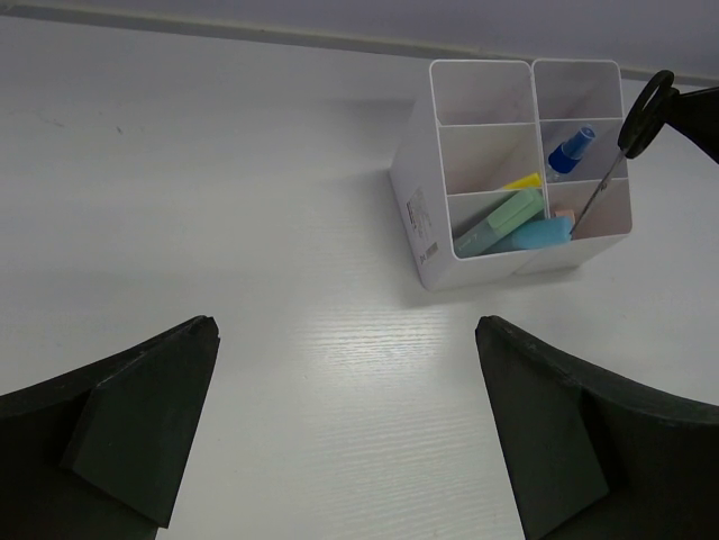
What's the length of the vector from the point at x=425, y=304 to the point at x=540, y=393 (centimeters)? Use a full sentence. A straight line from the point at x=425, y=304 to the point at x=540, y=393 would be 30.9 cm long.
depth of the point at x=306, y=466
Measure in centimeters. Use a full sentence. The z-distance from the camera to the point at x=306, y=466 is 32.9 cm.
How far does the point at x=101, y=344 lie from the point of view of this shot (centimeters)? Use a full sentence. The point at x=101, y=344 is at a depth of 33.3 cm.
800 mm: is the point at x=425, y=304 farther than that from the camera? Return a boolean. False
